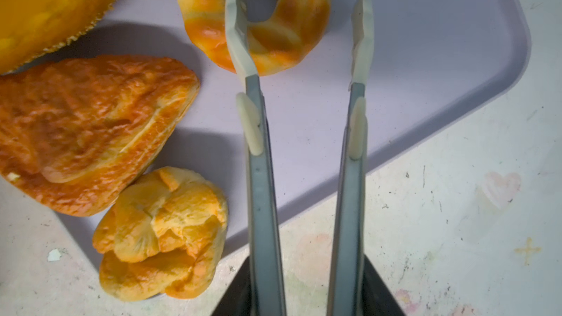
Would moving the gripper rightward in the image take it from the flaky brown pastry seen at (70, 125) toward the round bun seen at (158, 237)?
Answer: yes
Which way should the flaky brown pastry be pushed to move it toward the middle of the photo, right or left?
Answer: right
